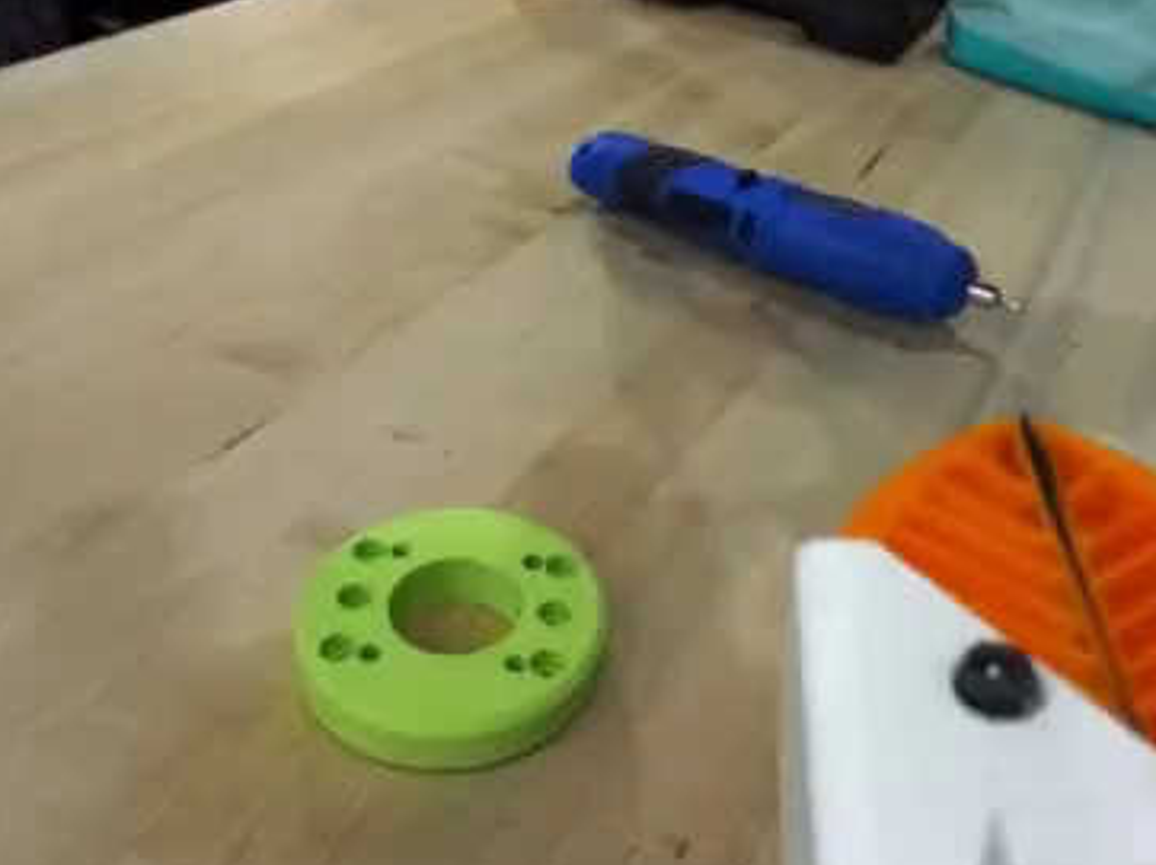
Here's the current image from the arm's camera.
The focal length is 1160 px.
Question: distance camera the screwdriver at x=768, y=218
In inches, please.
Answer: About 21.3in.

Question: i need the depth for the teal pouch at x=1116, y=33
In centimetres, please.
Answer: About 81.6cm.

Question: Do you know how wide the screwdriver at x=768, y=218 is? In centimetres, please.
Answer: About 4.5cm.

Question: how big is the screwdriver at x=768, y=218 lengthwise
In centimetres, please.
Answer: About 22.5cm.

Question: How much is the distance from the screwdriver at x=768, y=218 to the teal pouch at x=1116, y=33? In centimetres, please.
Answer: About 40.9cm.

